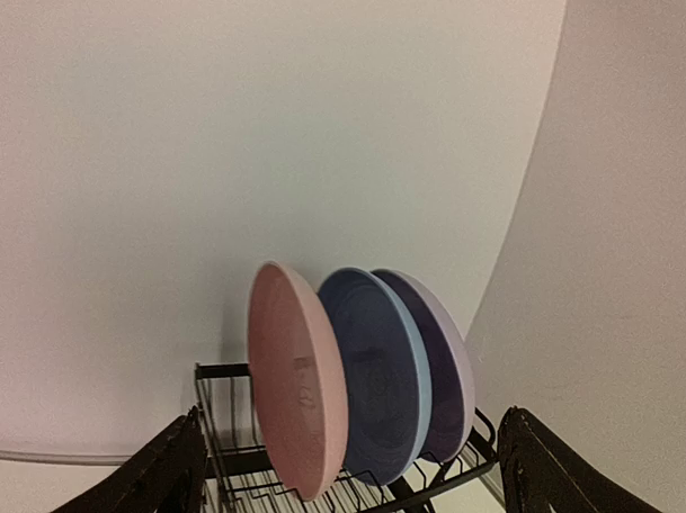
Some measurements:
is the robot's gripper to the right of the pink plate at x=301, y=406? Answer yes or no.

Yes

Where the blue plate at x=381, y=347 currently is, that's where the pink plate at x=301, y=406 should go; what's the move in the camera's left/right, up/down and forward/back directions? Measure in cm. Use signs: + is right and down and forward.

[6, -6, -1]

